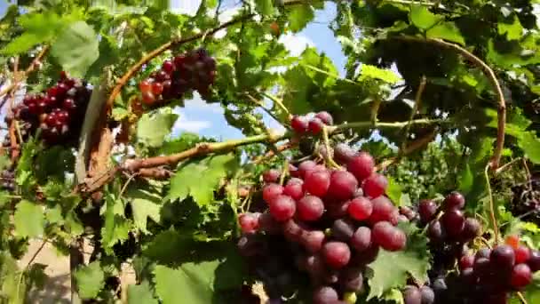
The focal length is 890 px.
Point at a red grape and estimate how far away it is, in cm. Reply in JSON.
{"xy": [388, 236], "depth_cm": 54.5}
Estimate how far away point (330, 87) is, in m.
0.724
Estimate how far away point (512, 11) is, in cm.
64.6
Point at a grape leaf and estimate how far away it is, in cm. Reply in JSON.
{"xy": [400, 264], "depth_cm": 57.8}
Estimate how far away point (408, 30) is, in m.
0.674
